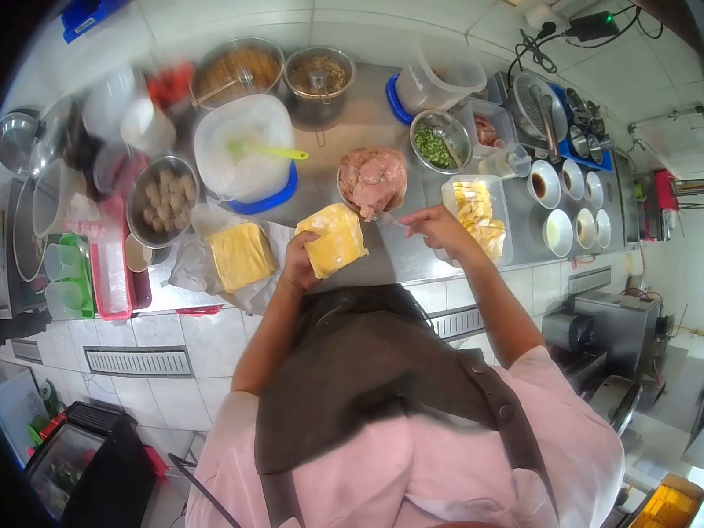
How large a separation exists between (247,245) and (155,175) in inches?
11.43

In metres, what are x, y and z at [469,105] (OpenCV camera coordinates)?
(0.296, -0.424, 0.575)

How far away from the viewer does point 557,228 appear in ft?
2.462

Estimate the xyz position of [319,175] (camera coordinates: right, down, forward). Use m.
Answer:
(-0.077, -0.204, 0.600)

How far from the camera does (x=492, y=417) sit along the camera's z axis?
0.165 metres

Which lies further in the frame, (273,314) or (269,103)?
(273,314)

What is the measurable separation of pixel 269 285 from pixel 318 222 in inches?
7.25

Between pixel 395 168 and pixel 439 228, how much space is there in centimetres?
15.5

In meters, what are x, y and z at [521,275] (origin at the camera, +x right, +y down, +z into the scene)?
(1.303, 0.091, 1.801)

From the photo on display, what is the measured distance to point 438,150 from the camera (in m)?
0.634

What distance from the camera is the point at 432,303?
5.422 feet

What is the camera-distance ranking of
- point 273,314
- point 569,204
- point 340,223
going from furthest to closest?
1. point 569,204
2. point 340,223
3. point 273,314

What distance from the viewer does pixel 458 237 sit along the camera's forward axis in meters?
0.419

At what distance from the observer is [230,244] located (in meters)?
0.543

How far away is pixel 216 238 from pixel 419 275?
50.2cm

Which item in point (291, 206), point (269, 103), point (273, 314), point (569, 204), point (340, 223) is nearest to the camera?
point (269, 103)

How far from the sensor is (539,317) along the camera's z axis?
75.91 inches

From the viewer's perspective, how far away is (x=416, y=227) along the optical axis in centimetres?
48.5

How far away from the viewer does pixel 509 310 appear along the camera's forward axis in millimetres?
361

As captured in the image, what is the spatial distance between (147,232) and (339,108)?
23.46 inches

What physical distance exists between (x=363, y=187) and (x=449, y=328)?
1.439m

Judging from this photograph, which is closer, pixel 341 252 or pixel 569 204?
pixel 341 252
